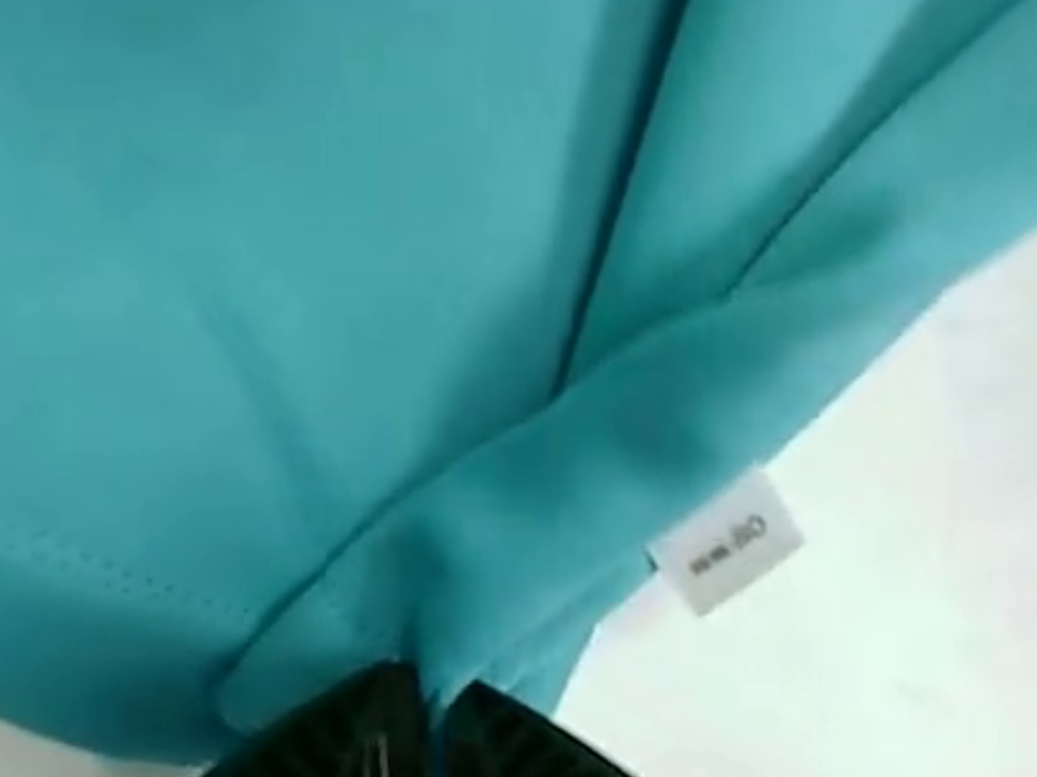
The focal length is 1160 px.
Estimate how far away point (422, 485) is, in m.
0.139
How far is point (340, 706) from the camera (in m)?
0.123
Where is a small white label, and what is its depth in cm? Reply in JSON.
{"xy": [727, 544], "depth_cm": 14.7}
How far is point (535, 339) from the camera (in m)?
0.133
